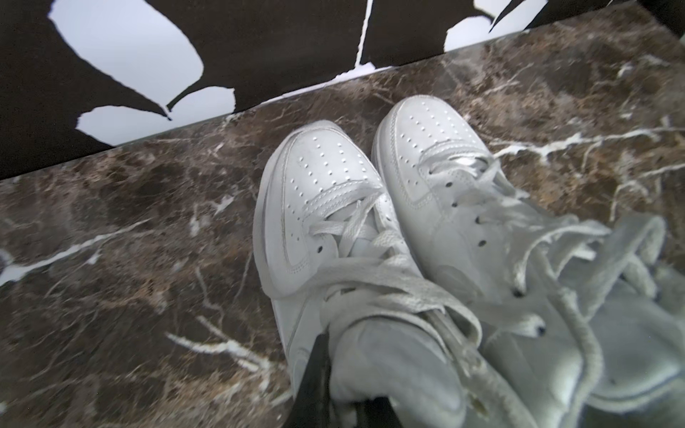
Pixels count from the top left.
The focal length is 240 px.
horizontal and vertical end effector correction for the shoe near (424,146) - 7 cm right; 4 cm up
forward distance from fingertips along the approach axis to the shoe near (424,146) - 12 cm
